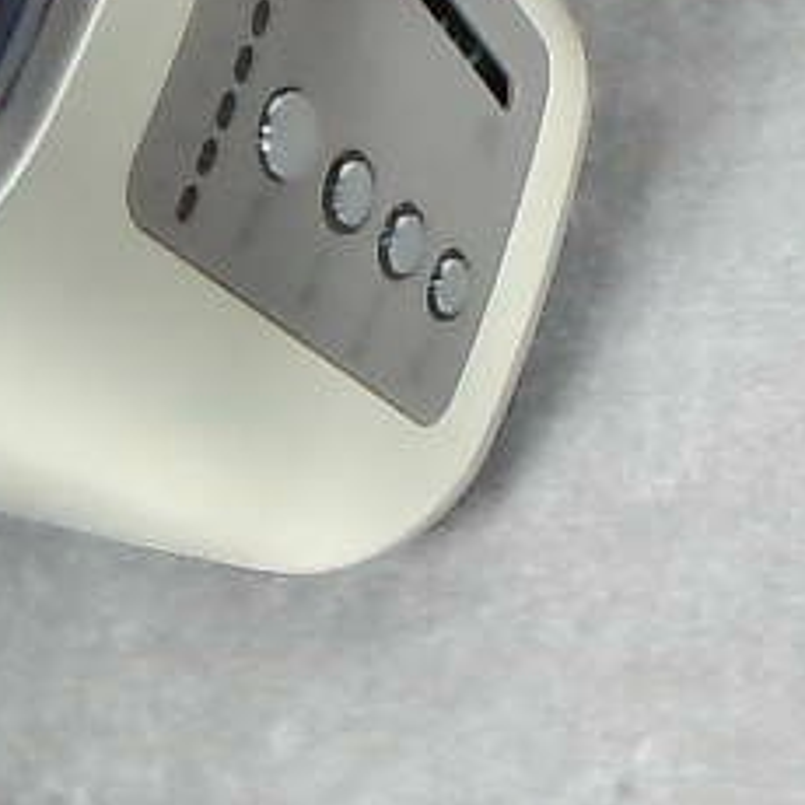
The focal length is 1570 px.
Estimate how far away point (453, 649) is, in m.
0.361
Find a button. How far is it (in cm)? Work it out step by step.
Location: (288, 138)
Edges: (288, 89), (288, 180)
Apparent span = 180 − 89 = 91 px
True span ≈ 1.4 cm
Distance from the camera = focal length × true span ÷ apparent span = 1570 × 1.4 ÷ 91 = 24.2 cm
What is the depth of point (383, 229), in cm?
28.2
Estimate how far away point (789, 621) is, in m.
0.337
